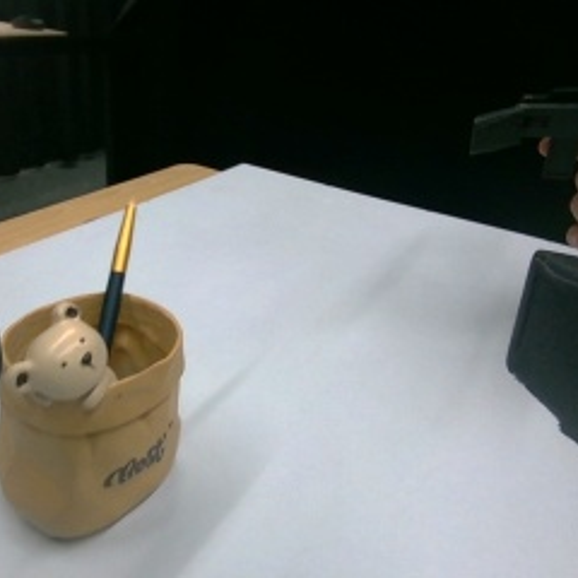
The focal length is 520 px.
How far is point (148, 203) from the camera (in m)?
0.579
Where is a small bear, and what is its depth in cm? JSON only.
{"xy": [61, 367], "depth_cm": 17.2}
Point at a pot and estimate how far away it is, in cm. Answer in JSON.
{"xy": [90, 434], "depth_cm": 19.6}
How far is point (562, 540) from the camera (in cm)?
23.9
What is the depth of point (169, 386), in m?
0.219
